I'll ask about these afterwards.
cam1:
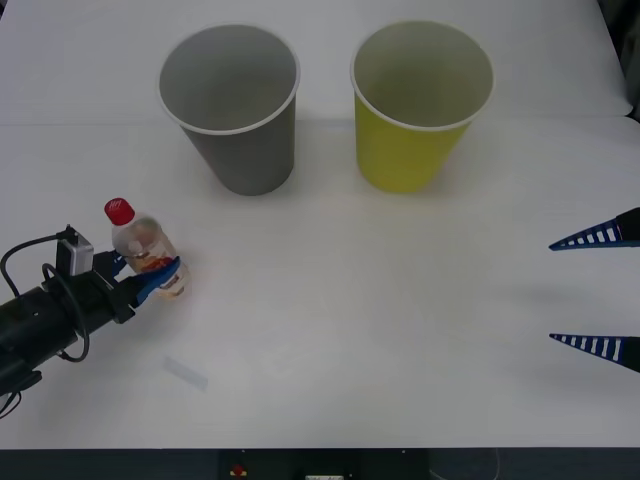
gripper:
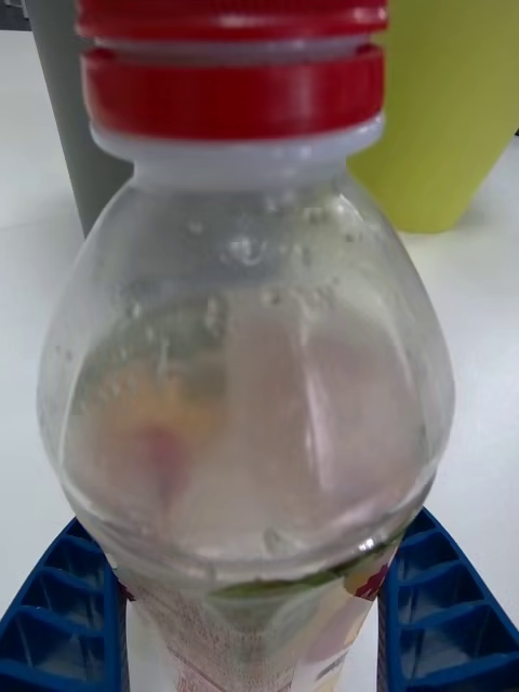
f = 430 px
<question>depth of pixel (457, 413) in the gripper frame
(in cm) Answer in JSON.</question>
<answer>{"answer_cm": 26.8}</answer>
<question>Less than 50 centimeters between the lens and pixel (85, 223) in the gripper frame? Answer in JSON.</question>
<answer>{"answer": true}</answer>
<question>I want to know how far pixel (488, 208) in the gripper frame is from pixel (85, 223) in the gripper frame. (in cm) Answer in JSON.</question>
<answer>{"answer_cm": 45.8}</answer>
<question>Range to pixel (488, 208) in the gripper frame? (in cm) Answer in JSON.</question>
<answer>{"answer_cm": 50.5}</answer>
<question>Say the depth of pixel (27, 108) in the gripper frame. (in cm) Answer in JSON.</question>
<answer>{"answer_cm": 49.0}</answer>
